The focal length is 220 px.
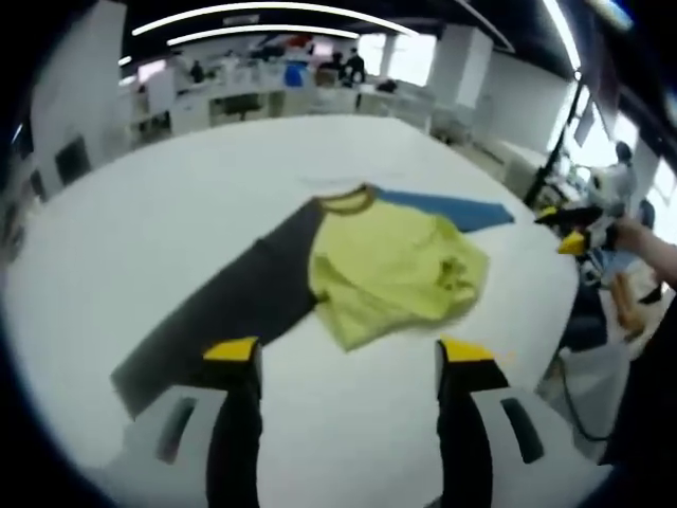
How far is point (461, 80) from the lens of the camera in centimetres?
285.5

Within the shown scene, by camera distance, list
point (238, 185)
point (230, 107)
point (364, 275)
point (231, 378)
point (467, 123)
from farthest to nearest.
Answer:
point (467, 123)
point (230, 107)
point (238, 185)
point (364, 275)
point (231, 378)

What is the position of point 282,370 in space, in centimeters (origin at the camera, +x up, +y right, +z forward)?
(-13.5, -7.0, 21.4)

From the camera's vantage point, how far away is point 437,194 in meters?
0.539

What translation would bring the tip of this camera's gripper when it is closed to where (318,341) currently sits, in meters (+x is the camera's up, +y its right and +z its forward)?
(-0.059, -0.030, 0.122)

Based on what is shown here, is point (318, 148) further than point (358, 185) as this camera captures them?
Yes

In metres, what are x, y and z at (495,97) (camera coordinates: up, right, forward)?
(3.247, 3.229, 3.242)

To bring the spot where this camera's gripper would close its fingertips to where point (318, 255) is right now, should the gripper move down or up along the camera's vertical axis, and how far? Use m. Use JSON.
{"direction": "up", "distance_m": 0.040}

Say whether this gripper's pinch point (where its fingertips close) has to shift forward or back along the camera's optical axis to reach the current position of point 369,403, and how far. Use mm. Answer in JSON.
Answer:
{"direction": "forward", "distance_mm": 76}

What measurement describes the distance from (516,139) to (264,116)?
481.0cm

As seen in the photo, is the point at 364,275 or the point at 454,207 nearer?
the point at 364,275

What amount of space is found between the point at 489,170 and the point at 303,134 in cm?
361.5

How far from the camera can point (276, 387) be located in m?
0.198

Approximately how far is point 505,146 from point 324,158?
2217mm

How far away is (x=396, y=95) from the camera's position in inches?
85.12

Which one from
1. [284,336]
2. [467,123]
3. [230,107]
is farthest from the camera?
[467,123]

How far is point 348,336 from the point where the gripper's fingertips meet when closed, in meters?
0.134

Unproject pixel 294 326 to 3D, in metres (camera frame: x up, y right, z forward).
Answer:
(-0.095, -0.063, 0.255)

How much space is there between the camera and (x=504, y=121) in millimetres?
3346

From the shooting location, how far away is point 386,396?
0.683 feet

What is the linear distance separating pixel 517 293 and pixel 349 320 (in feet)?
1.116

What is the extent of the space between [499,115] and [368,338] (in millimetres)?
5394

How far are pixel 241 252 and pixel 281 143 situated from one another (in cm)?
45.6

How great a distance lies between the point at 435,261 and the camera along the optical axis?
0.357 meters

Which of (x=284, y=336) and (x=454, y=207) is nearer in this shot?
(x=284, y=336)

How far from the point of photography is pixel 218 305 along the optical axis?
24.9cm

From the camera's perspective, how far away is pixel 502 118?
10.924 ft
